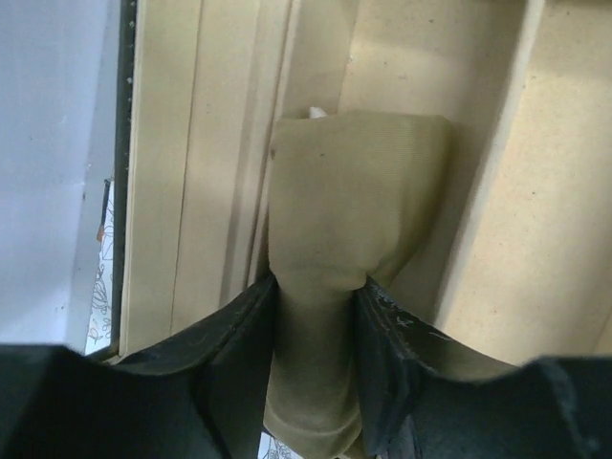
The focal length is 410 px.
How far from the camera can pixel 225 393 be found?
0.264 ft

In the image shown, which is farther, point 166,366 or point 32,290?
point 32,290

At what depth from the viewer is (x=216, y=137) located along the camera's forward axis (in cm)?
12.6

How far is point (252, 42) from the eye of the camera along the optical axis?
4.62 inches

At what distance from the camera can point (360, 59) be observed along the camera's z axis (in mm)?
146

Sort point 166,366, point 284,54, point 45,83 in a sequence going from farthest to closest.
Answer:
point 45,83 > point 284,54 > point 166,366

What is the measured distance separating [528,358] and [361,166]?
0.315 feet

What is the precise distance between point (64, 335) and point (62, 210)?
103 mm

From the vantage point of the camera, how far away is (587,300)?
5.26 inches

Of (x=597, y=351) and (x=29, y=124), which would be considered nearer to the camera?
(x=597, y=351)

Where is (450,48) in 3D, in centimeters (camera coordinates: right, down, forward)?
(4.7, -5.9, 13.3)

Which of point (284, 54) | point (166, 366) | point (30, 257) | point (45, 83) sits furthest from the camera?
point (30, 257)

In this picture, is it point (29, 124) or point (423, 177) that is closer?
point (423, 177)

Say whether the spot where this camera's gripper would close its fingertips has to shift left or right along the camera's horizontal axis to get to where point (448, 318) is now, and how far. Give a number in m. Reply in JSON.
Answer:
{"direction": "right", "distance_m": 0.054}

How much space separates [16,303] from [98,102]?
0.448ft

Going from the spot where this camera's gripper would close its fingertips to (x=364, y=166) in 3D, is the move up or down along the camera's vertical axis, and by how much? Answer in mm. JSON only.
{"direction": "up", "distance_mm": 39}

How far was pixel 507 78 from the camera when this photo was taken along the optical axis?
122 millimetres

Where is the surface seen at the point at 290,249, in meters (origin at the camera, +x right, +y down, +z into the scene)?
(-0.005, 0.006, 0.127)

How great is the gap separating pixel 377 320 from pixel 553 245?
78 mm

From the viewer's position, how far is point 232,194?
13.1cm

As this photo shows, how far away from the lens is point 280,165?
125 millimetres

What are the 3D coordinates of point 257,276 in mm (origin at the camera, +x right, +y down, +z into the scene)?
(-16, 16, 138)

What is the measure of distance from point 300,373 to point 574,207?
10.4 cm

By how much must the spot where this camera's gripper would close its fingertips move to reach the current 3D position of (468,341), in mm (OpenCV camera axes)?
(61, 23, 6)

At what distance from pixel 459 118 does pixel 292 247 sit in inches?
2.75

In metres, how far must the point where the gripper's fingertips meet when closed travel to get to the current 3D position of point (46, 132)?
0.176

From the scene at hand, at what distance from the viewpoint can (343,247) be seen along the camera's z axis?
0.124 meters
